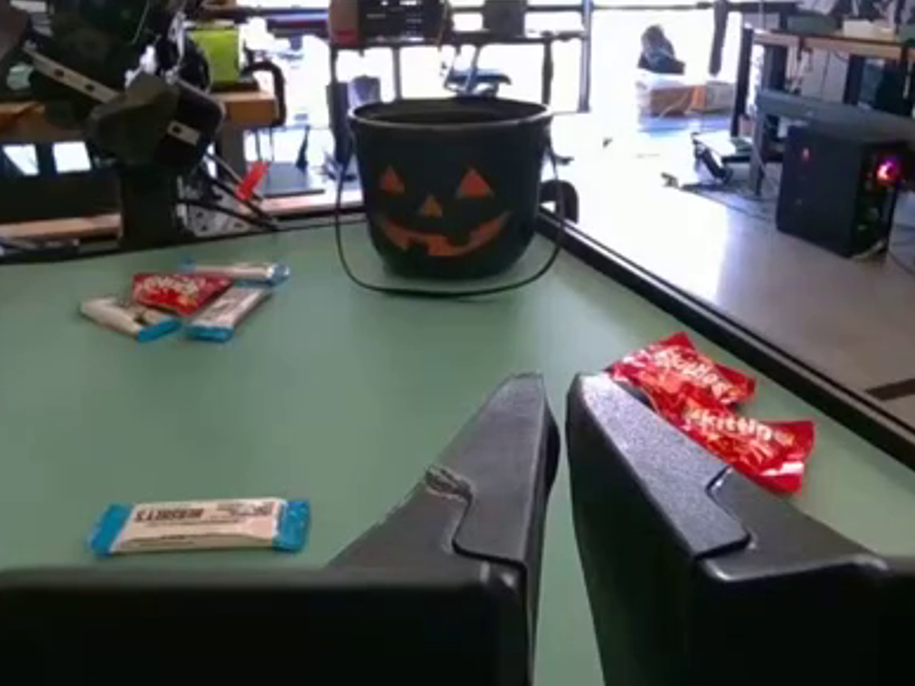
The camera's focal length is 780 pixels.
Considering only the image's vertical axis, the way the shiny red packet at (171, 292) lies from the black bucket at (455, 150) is down.
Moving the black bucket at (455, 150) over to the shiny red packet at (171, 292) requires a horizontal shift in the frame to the left.
